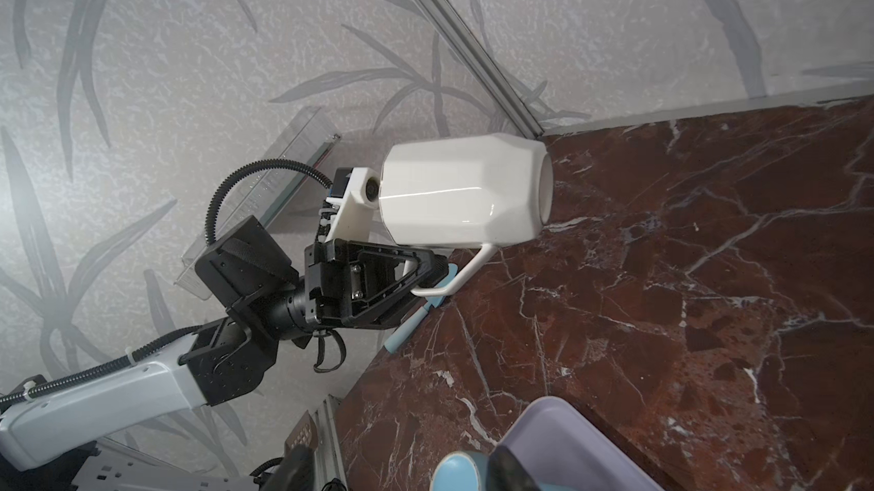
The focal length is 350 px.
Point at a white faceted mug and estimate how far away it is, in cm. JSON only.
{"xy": [464, 191], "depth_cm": 23.0}
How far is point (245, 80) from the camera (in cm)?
61.8
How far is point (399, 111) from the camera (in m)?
0.71
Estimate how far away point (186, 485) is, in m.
0.41
